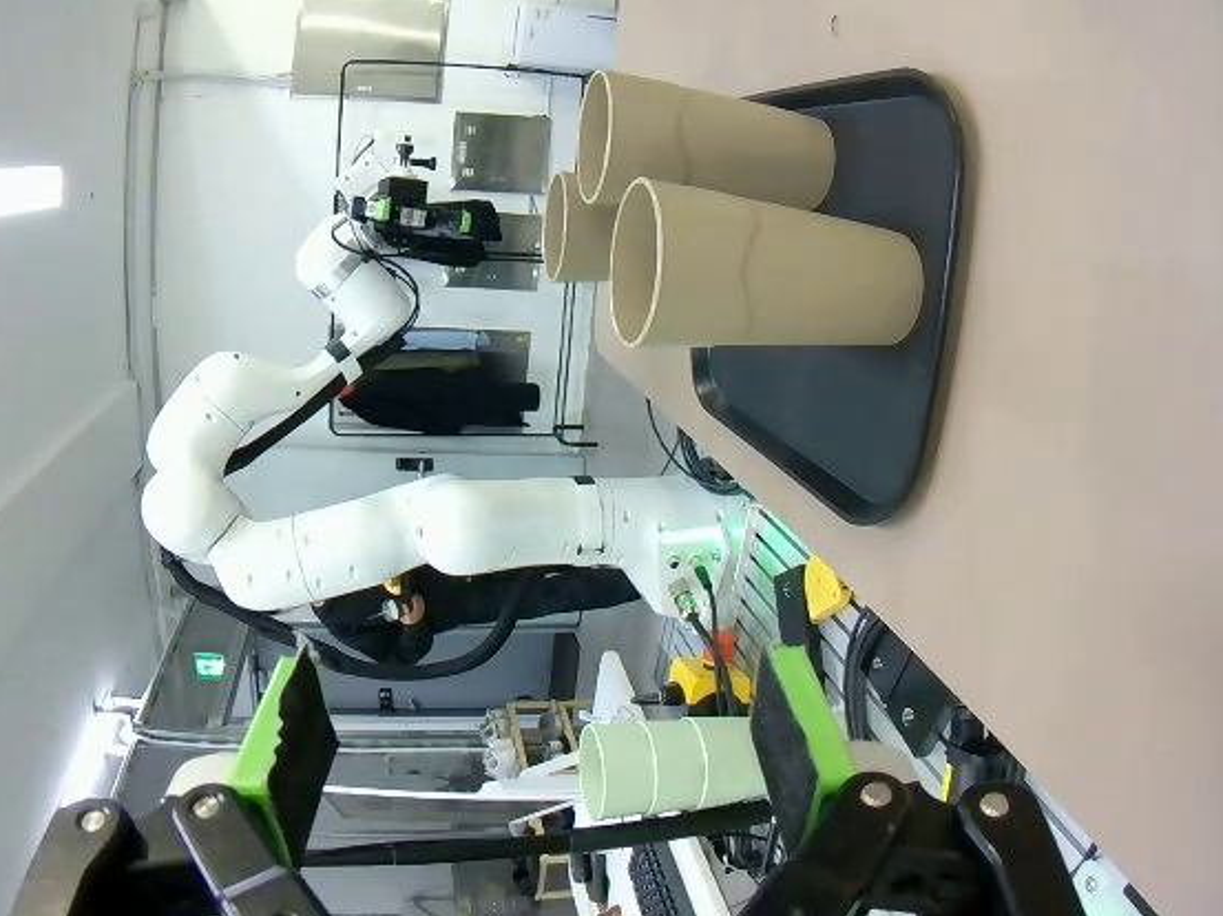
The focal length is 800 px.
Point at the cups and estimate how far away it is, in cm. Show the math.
Pixel: (764, 290)
Opposite edges: (764, 202), (764, 346)
Apparent size = 346 − 202 = 144 px
True size ≈ 7.3 cm
Depth = focal length × true size ÷ apparent size = 800 × 7.3 ÷ 144 = 40.6 cm
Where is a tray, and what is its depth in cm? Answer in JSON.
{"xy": [896, 425], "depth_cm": 41.7}
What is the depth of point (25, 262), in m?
2.63
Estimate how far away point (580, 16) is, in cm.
371.9
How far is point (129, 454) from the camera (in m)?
3.89
